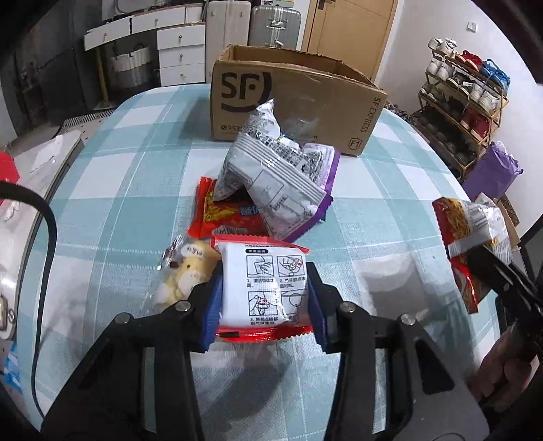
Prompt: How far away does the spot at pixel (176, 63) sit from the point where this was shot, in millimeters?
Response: 1335 millimeters

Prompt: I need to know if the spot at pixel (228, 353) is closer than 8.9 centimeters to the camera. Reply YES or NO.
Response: NO

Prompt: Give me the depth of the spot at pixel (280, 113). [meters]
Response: 0.259 meters

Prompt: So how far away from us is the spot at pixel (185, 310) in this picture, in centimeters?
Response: 7.4 centimeters

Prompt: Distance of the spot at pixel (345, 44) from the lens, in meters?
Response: 1.834 meters

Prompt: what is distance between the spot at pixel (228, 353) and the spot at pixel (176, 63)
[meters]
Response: 2.000 meters

